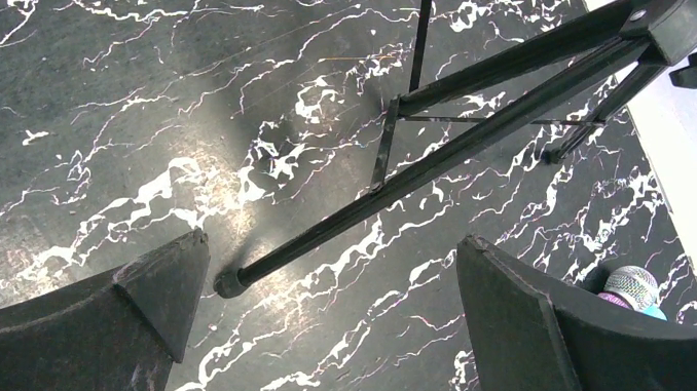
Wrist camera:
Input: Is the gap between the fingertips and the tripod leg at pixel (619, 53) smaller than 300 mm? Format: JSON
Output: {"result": true}
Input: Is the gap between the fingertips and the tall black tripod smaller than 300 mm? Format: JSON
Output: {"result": true}
